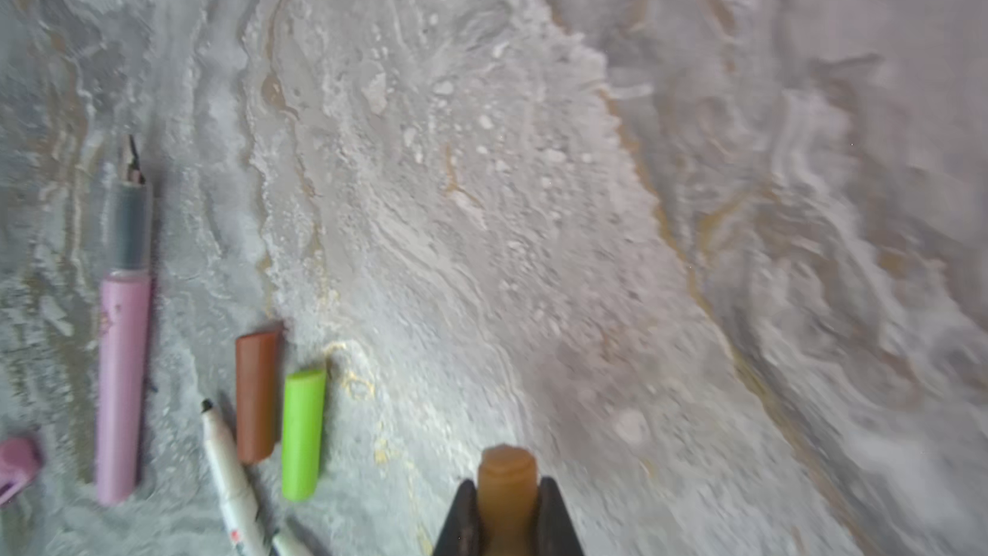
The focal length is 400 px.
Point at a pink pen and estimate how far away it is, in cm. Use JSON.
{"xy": [121, 383], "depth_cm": 13.7}
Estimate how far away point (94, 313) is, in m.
0.145
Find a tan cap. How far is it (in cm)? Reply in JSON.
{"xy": [507, 467], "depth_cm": 8.0}
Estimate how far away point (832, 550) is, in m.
0.126
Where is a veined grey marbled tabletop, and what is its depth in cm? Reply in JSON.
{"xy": [551, 172], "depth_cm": 12.0}
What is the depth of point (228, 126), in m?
0.130
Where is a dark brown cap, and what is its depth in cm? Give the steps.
Location: (255, 395)
Endpoints: (257, 332), (257, 461)
Size in pixels = 461 − 332 = 129 px
Physical size ≈ 4.2 cm
Depth = focal length × physical size / size in pixels = 400 × 4.2 / 129 = 13.0 cm
